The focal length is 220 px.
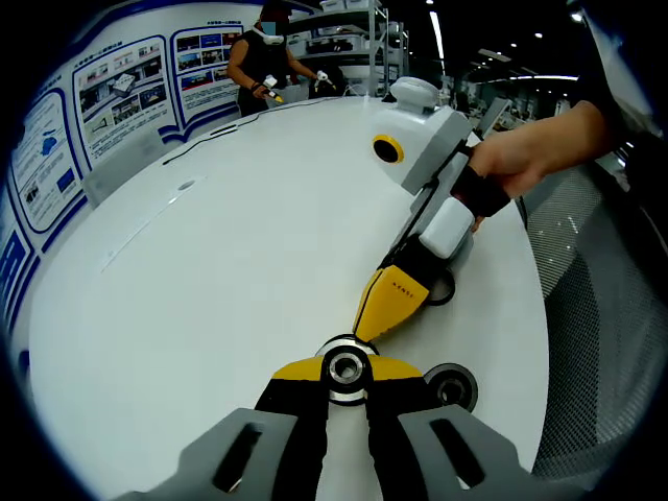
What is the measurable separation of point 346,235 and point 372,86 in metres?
2.451

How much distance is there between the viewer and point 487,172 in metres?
0.128

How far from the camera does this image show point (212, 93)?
1528 mm

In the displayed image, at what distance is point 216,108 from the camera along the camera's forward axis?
1.683 metres

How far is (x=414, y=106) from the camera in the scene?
12.5cm

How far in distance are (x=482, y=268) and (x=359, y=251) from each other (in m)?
0.129

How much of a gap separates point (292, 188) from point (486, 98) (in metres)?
6.068

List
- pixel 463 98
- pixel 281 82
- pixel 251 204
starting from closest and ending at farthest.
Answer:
1. pixel 251 204
2. pixel 281 82
3. pixel 463 98

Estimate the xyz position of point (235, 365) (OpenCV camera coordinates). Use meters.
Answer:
(-0.077, 0.080, 0.134)

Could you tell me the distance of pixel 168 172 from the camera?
459 millimetres

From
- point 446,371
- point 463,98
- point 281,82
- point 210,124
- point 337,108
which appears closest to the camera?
point 446,371

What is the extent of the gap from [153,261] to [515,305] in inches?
16.25

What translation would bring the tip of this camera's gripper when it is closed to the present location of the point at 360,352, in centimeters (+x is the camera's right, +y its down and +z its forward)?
(0.9, 0.0, 0.9)

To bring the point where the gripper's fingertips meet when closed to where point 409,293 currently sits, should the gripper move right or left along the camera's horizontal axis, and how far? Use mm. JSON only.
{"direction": "right", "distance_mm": 38}

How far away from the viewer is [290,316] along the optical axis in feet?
0.539

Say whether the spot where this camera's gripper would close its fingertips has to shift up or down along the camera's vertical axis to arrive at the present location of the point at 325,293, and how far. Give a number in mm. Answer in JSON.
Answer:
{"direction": "up", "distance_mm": 28}

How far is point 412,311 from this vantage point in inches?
5.02

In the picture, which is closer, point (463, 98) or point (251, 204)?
point (251, 204)

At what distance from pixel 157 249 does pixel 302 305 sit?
0.233m

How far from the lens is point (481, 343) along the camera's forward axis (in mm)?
137

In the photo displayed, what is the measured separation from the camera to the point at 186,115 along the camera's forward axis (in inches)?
55.53

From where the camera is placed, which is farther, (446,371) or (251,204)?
(251,204)

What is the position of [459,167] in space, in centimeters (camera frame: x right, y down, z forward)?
(8.0, -6.0, 12.5)

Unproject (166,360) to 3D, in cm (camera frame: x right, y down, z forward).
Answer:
(-14.8, 8.9, 12.9)

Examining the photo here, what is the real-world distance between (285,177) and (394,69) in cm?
444.3

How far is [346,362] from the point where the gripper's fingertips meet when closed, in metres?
0.011

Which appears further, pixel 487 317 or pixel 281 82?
pixel 281 82
